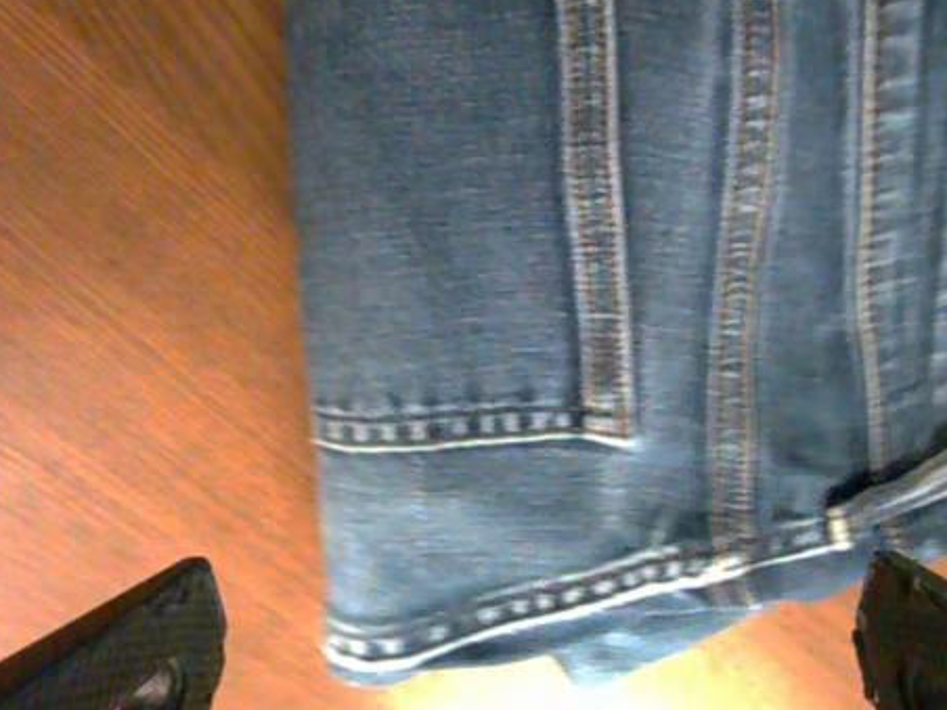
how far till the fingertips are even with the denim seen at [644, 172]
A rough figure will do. Estimated 5 inches.
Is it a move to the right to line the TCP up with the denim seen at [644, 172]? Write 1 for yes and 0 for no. 1
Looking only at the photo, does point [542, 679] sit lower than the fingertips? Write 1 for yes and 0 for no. 1.
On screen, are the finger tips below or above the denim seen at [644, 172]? In the photo, the finger tips are below the denim seen at [644, 172].
